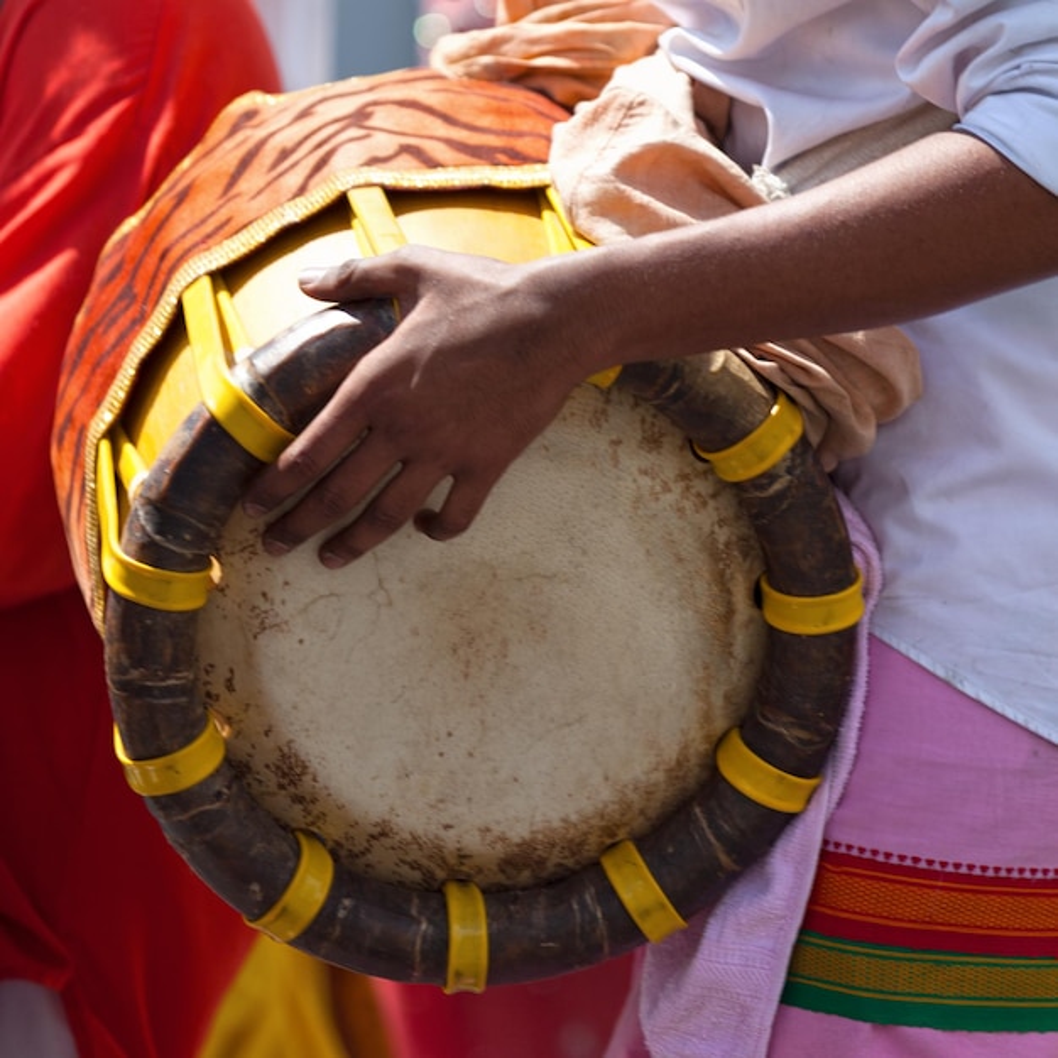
Question: Give me the range from the camera to the drum head.
A. 166 centimeters
B. 78 centimeters
C. 114 centimeters
D. 242 centimeters
Answer: C.

Question: What is the depth value of the spot at (x=193, y=693)?
A. 43 centimeters
B. 111 centimeters
C. 69 centimeters
Answer: B.

Question: So how far away from us is the spot at (x=555, y=318) in this picture?
A. 103 centimeters
B. 209 centimeters
Answer: A.

Question: I'd like the distance from the camera to the dark curved wooden hoop.
A. 116 centimeters
B. 72 centimeters
Answer: A.

Question: How far is the spot at (x=237, y=763) from me, looking through this camera?
A. 57 centimeters
B. 115 centimeters
Answer: B.

Question: what is distance of the spot at (x=960, y=39) to the camera
A. 102 centimeters
B. 66 centimeters
C. 43 centimeters
Answer: A.

